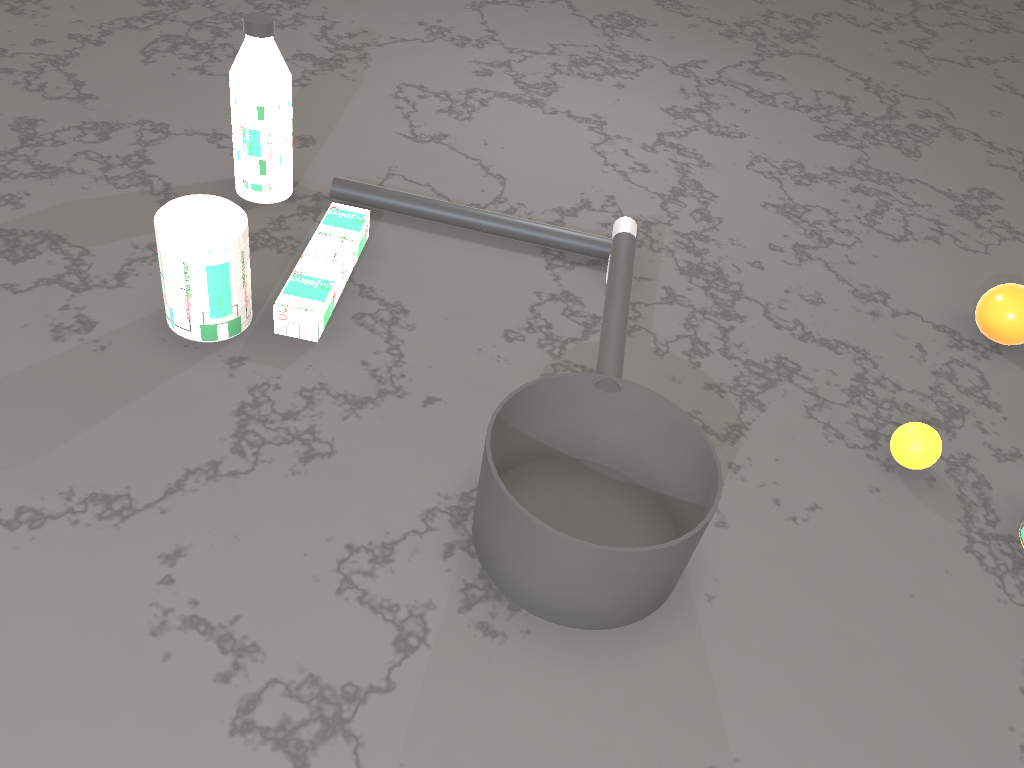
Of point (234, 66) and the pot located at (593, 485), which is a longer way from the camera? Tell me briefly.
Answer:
Farther: point (234, 66)
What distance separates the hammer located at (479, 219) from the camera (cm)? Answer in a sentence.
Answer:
That's 96.9 centimeters.
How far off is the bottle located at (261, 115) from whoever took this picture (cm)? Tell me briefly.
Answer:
Maybe 89.5 centimeters.
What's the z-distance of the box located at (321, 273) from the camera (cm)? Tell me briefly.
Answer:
Depth: 83.3 centimeters.
